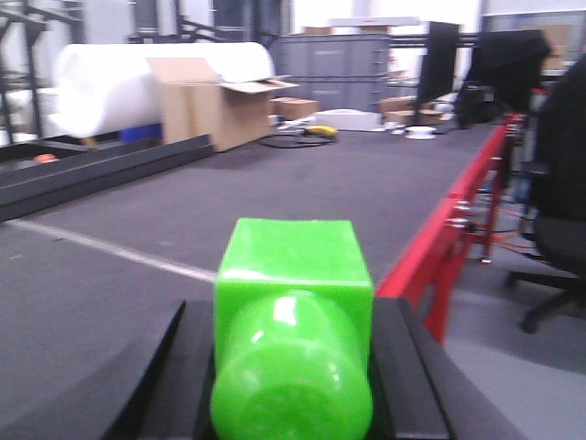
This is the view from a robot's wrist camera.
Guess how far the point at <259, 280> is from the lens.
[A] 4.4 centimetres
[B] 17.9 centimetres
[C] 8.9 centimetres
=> C
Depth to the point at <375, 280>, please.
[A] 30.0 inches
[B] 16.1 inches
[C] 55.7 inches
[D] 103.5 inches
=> A
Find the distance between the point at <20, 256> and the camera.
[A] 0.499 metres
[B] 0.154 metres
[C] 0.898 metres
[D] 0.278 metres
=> C
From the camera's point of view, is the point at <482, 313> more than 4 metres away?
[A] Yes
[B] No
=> B
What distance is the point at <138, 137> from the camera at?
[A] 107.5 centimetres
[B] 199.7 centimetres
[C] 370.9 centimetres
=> B
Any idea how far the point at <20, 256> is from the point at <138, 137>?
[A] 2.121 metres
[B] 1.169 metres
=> B
